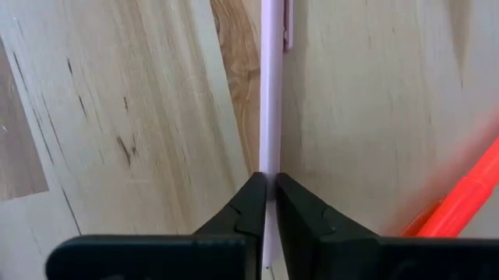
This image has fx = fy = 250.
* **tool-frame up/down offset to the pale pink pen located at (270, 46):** Up 57 millimeters.
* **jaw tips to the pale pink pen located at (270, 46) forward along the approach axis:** 16 millimeters.
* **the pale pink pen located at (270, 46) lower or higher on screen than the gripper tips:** Higher.
